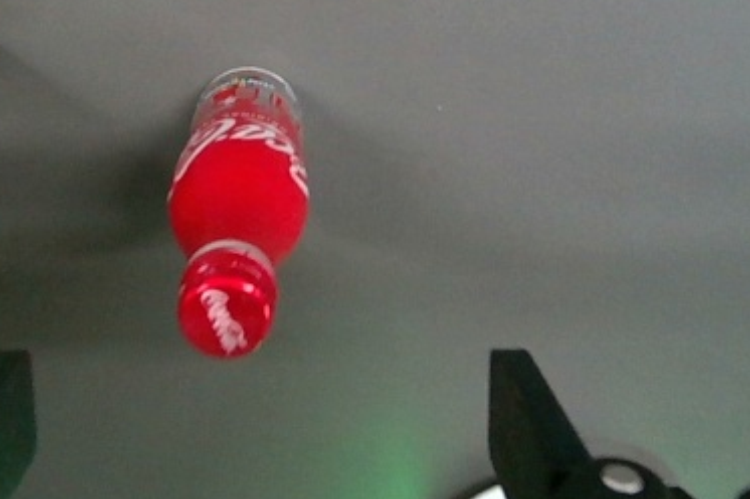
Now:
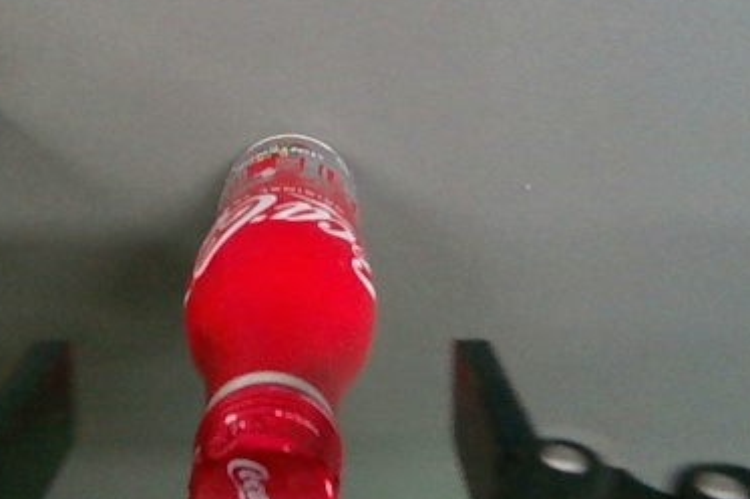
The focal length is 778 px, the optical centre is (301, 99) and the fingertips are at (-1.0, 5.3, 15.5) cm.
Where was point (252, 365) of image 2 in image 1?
[217, 236]
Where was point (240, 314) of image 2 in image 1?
[208, 207]
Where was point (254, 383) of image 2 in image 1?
[218, 247]
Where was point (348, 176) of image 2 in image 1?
[294, 100]
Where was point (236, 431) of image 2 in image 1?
[206, 276]
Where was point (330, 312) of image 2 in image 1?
[273, 204]
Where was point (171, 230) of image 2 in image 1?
[154, 144]
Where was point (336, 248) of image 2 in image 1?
[278, 159]
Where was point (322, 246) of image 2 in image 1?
[268, 158]
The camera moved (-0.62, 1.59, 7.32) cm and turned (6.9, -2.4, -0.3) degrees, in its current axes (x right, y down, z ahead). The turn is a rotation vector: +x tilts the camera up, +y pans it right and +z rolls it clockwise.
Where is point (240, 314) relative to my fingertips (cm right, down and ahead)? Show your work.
In image 1: (208, 207)
Lens distortion: small, but there's too little parallax to triangulate reliably
Estimated depth ≈ 18.1 cm
Right of the camera = (x - centre x) * depth / focal length = (240 - 301) * 18.1 / 778 = -1.4 cm
Down from the camera = (y - centre y) * depth / focal length = (314 - 99) * 18.1 / 778 = 5.0 cm
From the fingertips = (right, down, depth) - fingertips = (-1.4, 5.0, 18.1) - (-1.0, 5.3, 15.5) = (-0.4, -0.3, 2.6) cm
Between the fingers? no
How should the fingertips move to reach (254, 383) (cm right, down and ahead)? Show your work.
In image 1: (218, 247)
Lens distortion: small
Corrected for the turn = (218, 247) rotated by (-6.9, 2.4, 0.3) degrees = (248, 346)
Parallax in y = 346 - 383 = -37 px
Pixels from centre = 346 - 99 = 247 px
Depth = (focal length * move down - pixels from centre * move ahead) / parallax = (778 * 1.59 - 247 * 7.32) / (-37) = (1237.02 - 1808.04) / (-37) = -571.02 / (-37) = 15.4 cm
Right of the camera = (x - centre x) * depth / focal length = (254 - 301) * 15.4 / 778 = -0.9 cm
Down from the camera = (y - centre y) * depth / focal length = (383 - 99) * 15.4 / 778 = 5.6 cm
From the fingertips = (right, down, depth) - fingertips = (-0.9, 5.6, 15.4) - (-1.0, 5.3, 15.5) = (0.1, 0.3, -0.1) cm
Between the fingers? yes
